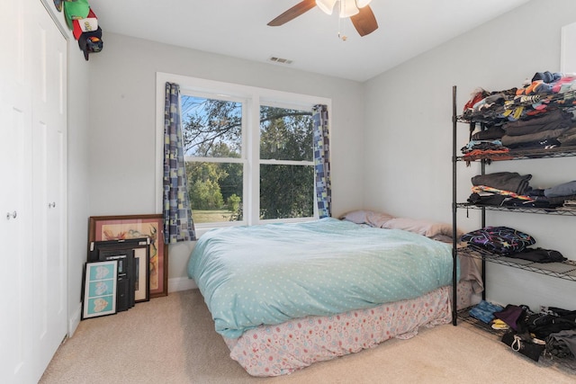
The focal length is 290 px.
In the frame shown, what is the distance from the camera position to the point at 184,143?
3.33 meters

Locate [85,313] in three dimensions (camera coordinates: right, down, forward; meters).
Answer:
(-1.72, 1.03, 2.46)

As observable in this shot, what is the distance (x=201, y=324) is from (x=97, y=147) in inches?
76.9

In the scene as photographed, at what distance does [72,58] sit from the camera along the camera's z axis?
7.24 ft

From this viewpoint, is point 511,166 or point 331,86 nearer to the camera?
point 511,166

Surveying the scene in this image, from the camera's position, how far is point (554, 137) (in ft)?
6.01

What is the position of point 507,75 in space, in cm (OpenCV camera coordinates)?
(187, -100, 246)

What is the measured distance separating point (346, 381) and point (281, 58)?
10.5ft

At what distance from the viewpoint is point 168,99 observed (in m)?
3.03

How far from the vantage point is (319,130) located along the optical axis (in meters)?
3.86

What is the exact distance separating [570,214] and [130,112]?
12.3ft

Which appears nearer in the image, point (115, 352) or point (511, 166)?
point (115, 352)

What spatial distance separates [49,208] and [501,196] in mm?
3050

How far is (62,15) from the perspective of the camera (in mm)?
2021

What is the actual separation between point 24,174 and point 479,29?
3.60 metres

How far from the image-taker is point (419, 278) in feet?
6.97

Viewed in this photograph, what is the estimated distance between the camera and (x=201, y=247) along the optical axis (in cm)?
279

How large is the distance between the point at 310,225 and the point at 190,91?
81.2 inches

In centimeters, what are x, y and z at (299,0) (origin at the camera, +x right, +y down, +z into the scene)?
(9, -156, 236)

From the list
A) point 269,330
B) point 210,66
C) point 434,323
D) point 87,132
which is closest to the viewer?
point 269,330

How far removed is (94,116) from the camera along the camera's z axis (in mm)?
2809

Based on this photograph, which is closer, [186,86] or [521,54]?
[521,54]

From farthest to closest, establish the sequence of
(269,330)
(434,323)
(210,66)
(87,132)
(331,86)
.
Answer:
1. (331,86)
2. (210,66)
3. (87,132)
4. (434,323)
5. (269,330)
